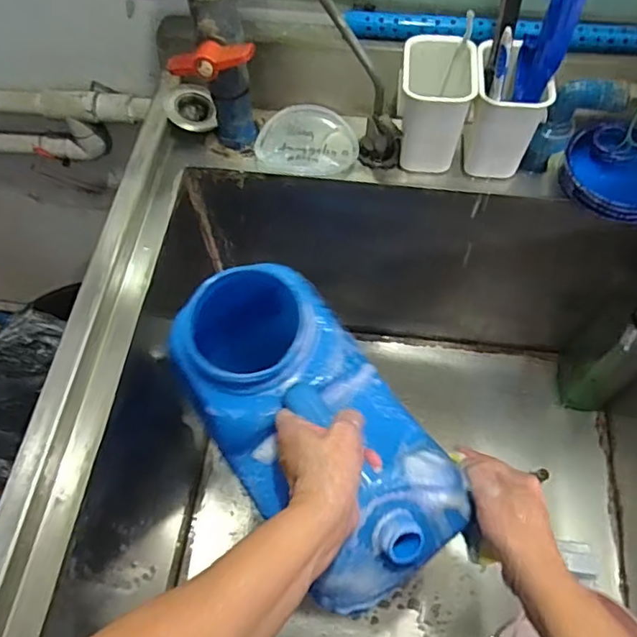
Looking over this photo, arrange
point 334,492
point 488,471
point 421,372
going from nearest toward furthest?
point 334,492 < point 488,471 < point 421,372

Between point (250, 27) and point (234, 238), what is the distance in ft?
0.873

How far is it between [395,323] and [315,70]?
0.449 m

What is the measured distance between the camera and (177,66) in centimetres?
54.4

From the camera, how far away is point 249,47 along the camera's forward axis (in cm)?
54.2

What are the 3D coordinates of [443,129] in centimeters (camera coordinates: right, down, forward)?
(12.6, -19.2, 56.9)

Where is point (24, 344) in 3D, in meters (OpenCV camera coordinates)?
(-0.506, 0.044, 0.984)

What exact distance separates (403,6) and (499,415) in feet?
2.026

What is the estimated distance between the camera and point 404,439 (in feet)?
1.720

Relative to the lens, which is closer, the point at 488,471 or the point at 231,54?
the point at 488,471

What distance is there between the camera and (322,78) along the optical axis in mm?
672

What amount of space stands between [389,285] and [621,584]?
0.551 metres

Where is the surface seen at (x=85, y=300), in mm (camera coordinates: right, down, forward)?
(-218, -17, 532)

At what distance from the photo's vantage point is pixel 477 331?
0.931 metres

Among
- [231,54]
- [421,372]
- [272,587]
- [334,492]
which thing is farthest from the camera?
[421,372]

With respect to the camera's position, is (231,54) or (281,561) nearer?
(281,561)

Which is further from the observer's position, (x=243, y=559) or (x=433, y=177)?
(x=433, y=177)

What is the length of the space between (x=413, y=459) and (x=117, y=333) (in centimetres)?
30.5

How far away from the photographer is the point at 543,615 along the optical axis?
1.286 ft

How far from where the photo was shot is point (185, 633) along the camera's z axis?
0.322m

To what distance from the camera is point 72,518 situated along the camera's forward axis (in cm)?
47.3

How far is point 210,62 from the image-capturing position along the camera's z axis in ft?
1.771

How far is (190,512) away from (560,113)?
2.359 ft
